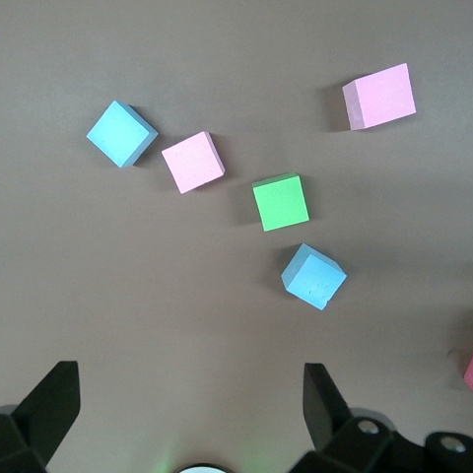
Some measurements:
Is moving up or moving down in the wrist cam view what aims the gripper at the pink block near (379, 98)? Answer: up
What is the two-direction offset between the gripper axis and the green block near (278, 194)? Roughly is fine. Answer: right by 91 millimeters, up by 92 millimeters
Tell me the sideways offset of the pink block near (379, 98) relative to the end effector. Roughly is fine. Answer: right by 209 millimeters
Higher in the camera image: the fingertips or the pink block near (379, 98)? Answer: the pink block near (379, 98)
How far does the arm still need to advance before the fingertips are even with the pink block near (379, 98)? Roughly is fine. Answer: 314 millimeters
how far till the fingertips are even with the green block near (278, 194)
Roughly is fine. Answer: 338 millimeters
